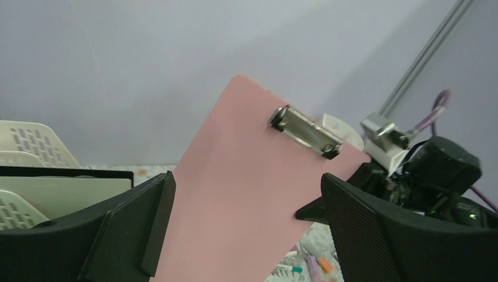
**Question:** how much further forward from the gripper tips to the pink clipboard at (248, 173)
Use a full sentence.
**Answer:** Along the tool axis, the pink clipboard at (248, 173) sits beyond the tool tip by 8.8 centimeters.

